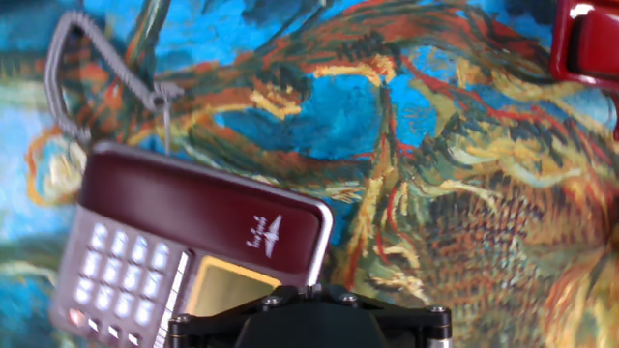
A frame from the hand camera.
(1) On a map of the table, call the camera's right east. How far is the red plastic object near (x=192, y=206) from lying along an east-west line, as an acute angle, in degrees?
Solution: 17°.
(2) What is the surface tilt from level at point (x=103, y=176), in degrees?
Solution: 7°.
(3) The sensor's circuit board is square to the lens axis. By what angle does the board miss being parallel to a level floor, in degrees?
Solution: 3°.
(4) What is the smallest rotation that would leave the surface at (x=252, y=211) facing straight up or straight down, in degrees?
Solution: 12°.
